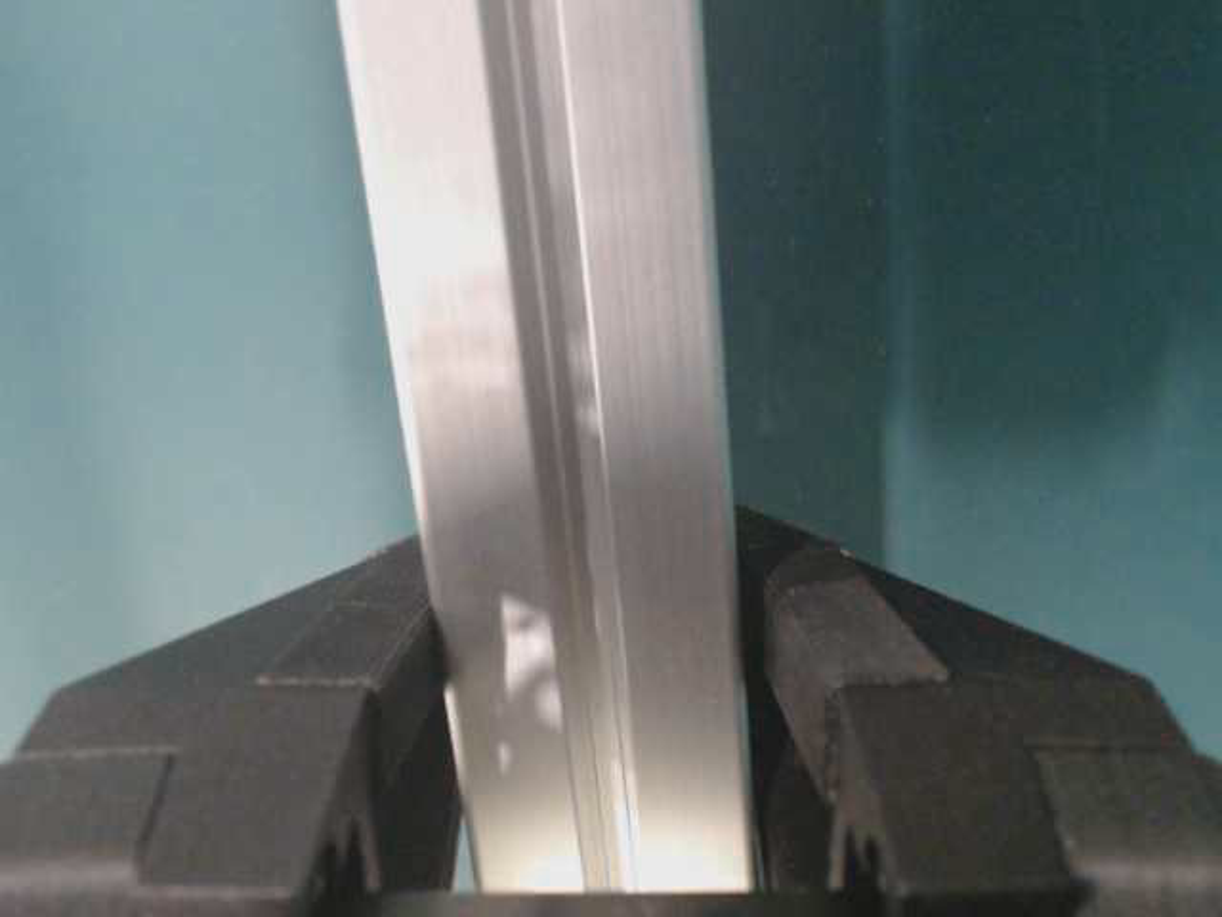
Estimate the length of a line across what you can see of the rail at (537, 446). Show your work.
Actual span ≈ 3.0 cm
Edges: (407, 456), (725, 432)
Span in pixels = √((725 − 407)² + (456 − 432)²) = 319 px
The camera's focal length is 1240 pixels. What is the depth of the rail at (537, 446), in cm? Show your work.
Depth = focal length × actual span / span in pixels = 1240 × 3.0 / 319 = 11.7 cm
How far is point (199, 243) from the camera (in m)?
0.18
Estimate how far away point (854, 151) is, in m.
0.17
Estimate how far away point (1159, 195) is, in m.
0.16
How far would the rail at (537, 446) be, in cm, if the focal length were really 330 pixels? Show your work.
Depth = focal length × actual span / span in pixels = 330 × 3.0 / 319 = 3.1 cm
